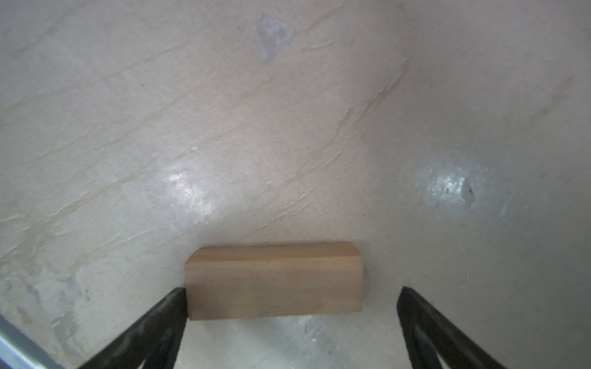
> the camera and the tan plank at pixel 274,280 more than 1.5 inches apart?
Yep
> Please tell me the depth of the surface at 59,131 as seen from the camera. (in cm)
Looks like 9.3 centimetres.
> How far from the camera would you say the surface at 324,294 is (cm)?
It's roughly 9.4 centimetres from the lens.
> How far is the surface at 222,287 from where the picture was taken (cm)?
Roughly 9.1 centimetres.
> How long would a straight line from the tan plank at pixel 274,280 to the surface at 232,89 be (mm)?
Straight line: 80 millimetres.
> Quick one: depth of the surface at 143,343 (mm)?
Its depth is about 68 millimetres.
